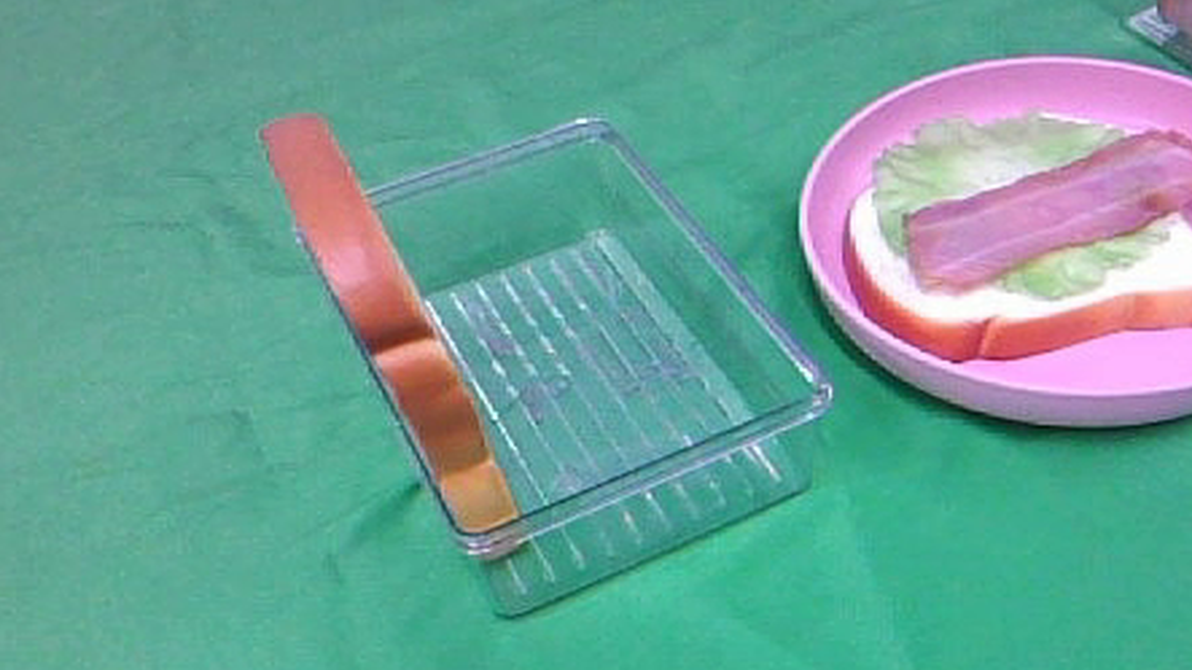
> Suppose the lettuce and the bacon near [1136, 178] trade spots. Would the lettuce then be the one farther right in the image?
yes
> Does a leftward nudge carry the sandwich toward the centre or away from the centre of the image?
toward the centre
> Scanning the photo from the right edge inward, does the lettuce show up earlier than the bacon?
no
